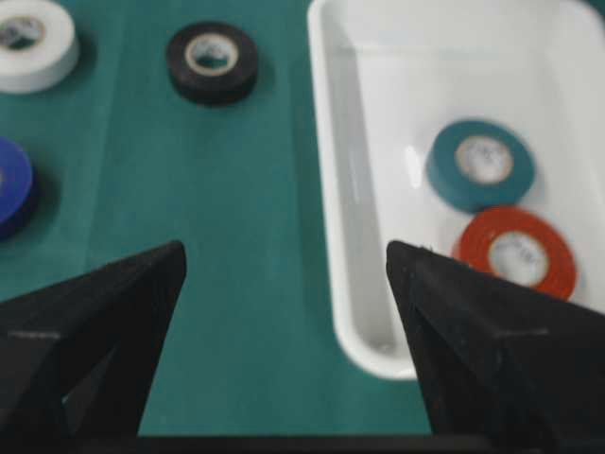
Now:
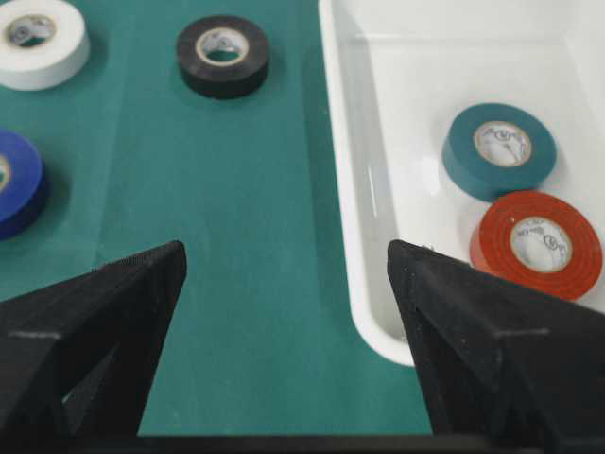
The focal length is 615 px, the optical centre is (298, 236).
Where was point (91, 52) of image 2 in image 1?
[80, 55]
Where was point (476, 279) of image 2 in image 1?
on the gripper
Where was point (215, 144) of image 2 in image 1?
[203, 152]
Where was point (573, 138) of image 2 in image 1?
[552, 153]
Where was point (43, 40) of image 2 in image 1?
[33, 41]
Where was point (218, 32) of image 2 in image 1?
[208, 39]
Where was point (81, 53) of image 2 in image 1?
[70, 56]
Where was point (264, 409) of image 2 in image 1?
[249, 416]
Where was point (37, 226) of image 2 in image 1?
[26, 232]
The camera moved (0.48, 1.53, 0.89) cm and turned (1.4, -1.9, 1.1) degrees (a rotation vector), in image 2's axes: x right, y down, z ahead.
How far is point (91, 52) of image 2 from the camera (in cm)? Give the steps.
Same point in image 1: (80, 55)
Lens distortion: small
Without the rotation = (80, 55) rotated by (-1.4, 1.9, -1.1) degrees = (101, 77)
Disparity in y = 77 - 52 = 25 px
Pixels from centre = 77 - 236 = -159 px
Depth = (focal length * move down - pixels from centre * move ahead) / disparity = (615 * 1.53 - (-159) * 0.89) / 25 = (940.95 - (-141.51)) / 25 = 1082.46 / 25 = 43.3 cm
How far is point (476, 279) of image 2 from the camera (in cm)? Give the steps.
Same point in image 1: it moves with the camera, so can't triangulate
Estimated depth: about 11.7 cm
